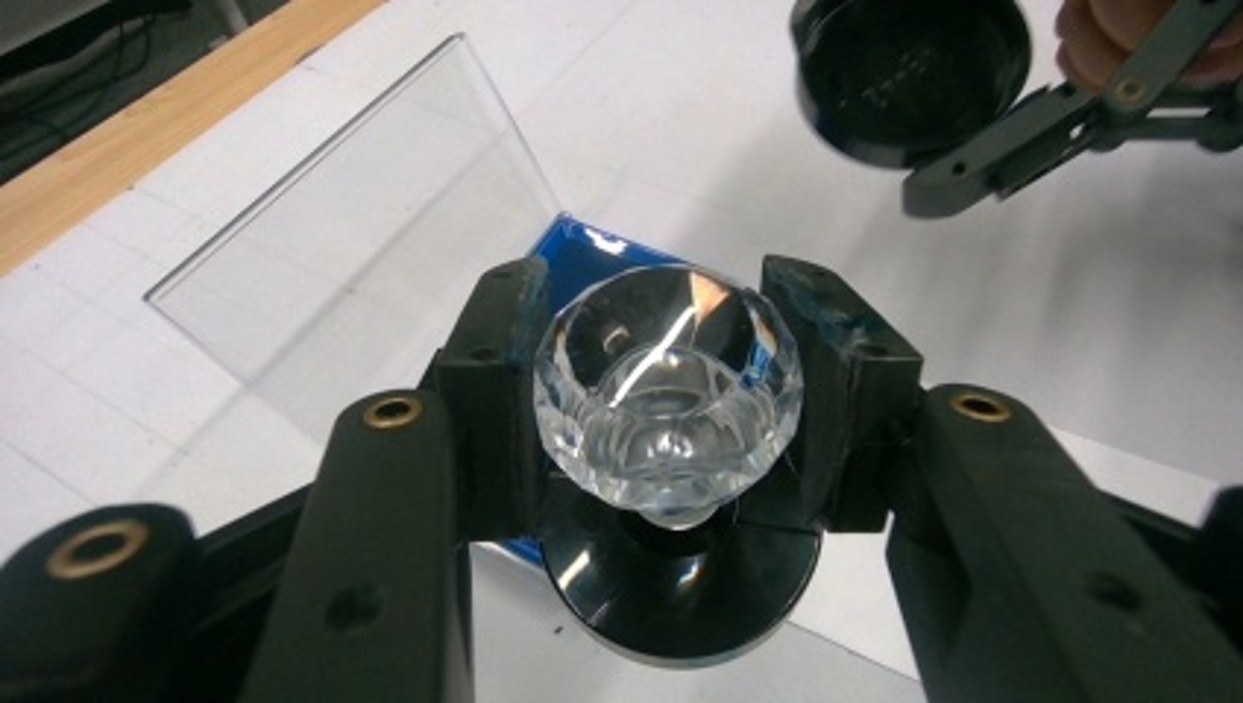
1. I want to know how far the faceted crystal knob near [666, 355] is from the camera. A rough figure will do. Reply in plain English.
The depth of the faceted crystal knob near [666, 355] is 10 cm.
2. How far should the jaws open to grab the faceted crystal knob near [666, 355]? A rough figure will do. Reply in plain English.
Width-wise, the faceted crystal knob near [666, 355] comes in at 4 cm.
